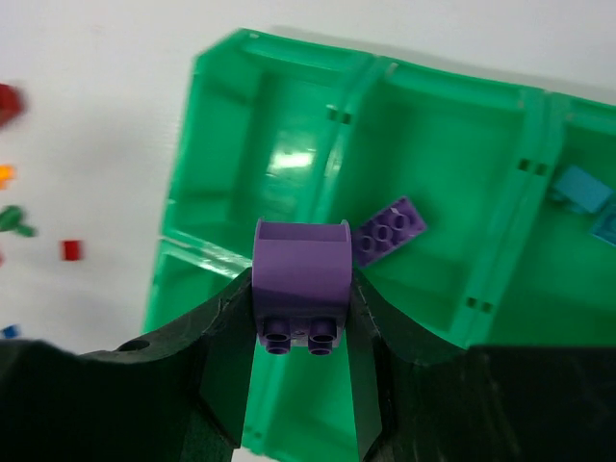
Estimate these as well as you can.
Relative to the camera, the green tray at 337,145 sits at a depth of 25.2 cm.
For the flat purple brick at 389,229 versus point 120,266, closer to the camera is the flat purple brick at 389,229.
Point 183,242 lies at roughly 29.9 cm from the camera.
From where the picture was taken, point 397,134 is about 31.3 cm away.
The camera is separated from point 474,187 by 29.9 cm.
By my estimate, point 328,429 is 36.0 cm from the camera.
